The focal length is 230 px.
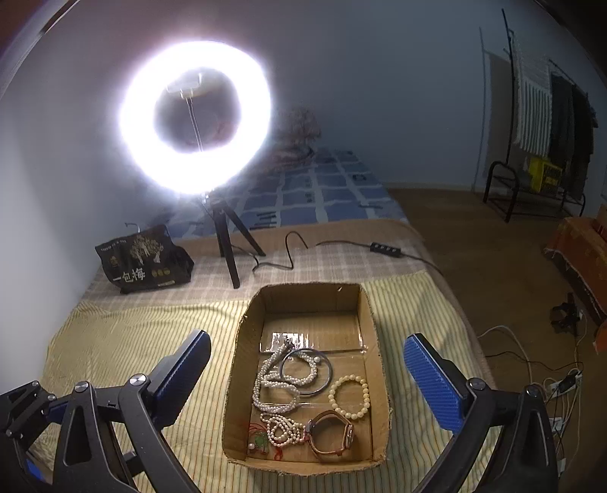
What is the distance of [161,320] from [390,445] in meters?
0.45

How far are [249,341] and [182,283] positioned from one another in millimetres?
277

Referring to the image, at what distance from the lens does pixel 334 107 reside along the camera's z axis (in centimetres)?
132.1

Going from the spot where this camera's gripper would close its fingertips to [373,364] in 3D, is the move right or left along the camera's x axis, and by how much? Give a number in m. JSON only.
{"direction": "right", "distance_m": 0.086}

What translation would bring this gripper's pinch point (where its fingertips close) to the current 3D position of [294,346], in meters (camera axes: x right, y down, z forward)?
(-0.017, 0.085, 0.199)

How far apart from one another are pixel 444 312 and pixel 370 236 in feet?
0.92

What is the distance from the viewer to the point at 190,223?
763 mm

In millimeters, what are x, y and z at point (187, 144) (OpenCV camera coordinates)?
(-211, -213, 338)

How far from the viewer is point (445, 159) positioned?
1505 millimetres

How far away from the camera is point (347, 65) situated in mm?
1117

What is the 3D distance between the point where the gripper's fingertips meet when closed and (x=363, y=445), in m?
0.21

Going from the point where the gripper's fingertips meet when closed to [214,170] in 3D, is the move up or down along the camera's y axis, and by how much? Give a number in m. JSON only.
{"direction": "up", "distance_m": 0.203}

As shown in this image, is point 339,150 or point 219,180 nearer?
point 219,180

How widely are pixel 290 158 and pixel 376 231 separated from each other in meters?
0.73

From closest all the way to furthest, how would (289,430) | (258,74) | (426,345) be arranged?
(426,345), (289,430), (258,74)

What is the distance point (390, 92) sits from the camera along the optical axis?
1220 mm

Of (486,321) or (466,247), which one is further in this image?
(466,247)

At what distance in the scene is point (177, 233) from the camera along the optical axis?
717 mm

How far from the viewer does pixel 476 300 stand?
769mm

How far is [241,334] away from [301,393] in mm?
114

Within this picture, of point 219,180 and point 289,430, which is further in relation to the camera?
point 219,180

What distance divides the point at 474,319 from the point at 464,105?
5.362 feet

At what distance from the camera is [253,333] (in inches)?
13.31

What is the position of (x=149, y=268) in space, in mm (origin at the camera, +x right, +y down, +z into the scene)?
(-361, 12, 454)

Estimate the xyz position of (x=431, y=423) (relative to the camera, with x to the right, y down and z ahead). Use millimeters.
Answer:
(167, 212, 221)

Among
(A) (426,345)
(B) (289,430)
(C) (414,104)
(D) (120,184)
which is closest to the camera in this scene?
(A) (426,345)

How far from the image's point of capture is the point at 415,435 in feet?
0.70
